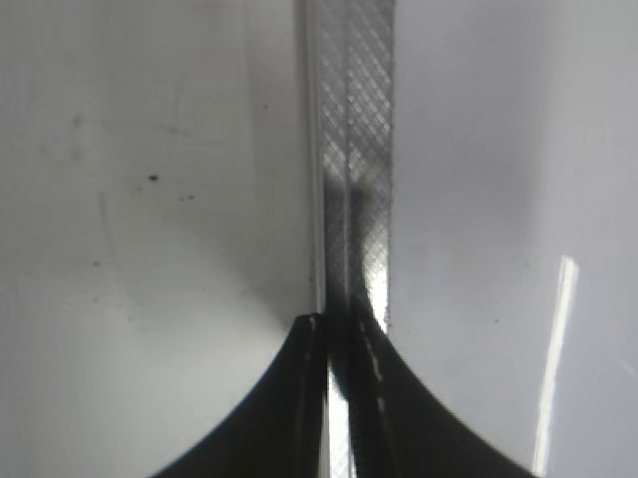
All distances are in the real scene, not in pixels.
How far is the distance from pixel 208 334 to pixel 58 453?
0.050m

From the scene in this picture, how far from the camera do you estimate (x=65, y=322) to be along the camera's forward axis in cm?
11.5

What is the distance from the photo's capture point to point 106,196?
107 mm

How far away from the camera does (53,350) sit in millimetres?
117

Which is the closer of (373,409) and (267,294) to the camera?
(373,409)

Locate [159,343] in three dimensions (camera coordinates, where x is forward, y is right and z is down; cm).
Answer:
(12.0, -3.9, 2.9)

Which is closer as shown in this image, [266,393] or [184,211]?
[266,393]

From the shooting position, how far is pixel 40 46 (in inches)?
3.82

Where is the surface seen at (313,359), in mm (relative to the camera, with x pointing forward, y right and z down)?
(95, -1, 27)

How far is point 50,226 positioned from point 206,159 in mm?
37

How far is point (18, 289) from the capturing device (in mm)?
111

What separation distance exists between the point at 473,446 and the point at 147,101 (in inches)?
3.42

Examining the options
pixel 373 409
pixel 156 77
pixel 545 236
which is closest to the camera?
pixel 373 409

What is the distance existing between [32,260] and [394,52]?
0.090 m

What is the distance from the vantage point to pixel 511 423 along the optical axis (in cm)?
14.3

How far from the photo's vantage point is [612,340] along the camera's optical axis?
0.457 ft

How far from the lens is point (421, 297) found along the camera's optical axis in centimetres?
12.1

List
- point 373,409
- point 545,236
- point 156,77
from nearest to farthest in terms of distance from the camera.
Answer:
point 373,409
point 156,77
point 545,236

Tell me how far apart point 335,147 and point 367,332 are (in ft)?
0.130

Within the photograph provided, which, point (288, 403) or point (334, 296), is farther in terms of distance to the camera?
point (334, 296)

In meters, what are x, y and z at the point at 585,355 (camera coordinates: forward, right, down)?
(0.140, 0.075, 0.037)

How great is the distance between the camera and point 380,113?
102 millimetres

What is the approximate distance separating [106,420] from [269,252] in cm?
6.2
